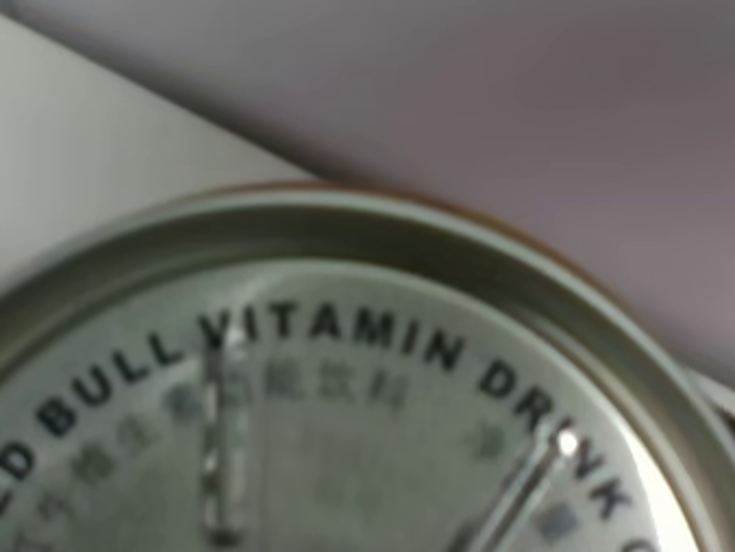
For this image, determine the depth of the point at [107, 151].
25.0 cm from the camera.
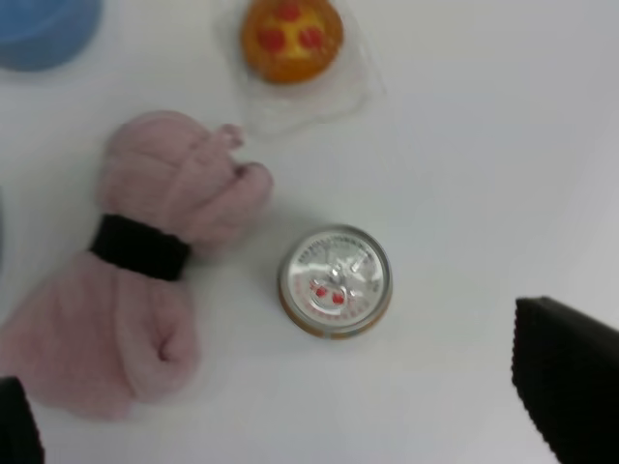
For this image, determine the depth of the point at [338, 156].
39.8 cm from the camera.
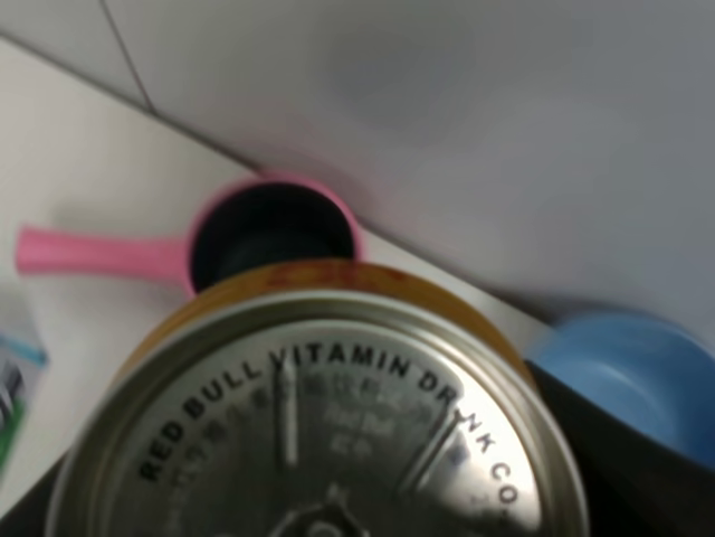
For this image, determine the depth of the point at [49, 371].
34.0 cm from the camera.
